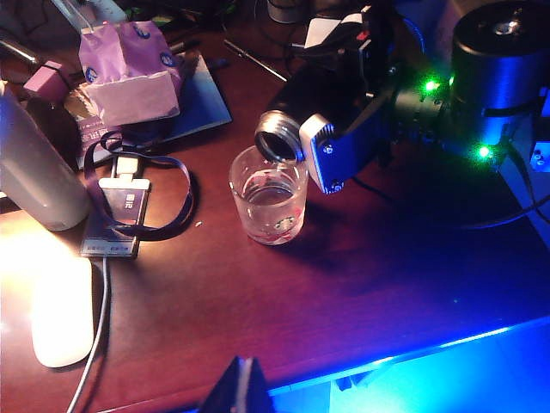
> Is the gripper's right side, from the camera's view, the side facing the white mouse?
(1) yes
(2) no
2
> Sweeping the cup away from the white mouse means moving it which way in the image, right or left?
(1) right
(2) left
1
